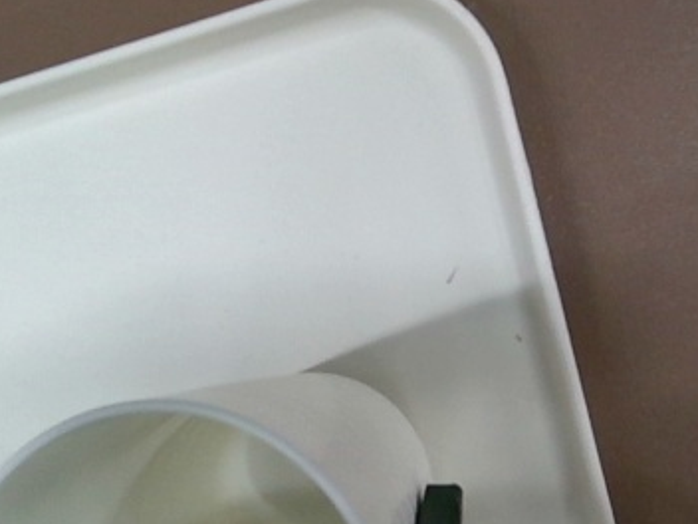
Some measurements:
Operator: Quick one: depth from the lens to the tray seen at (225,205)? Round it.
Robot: 20 centimeters
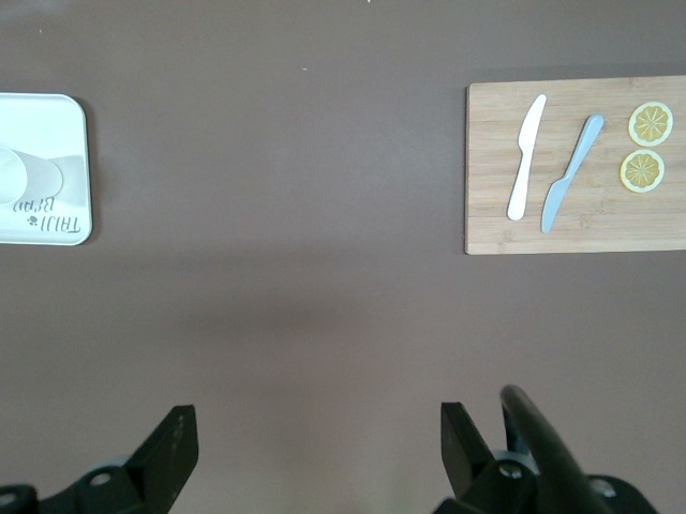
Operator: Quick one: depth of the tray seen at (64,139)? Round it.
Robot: 61 centimeters
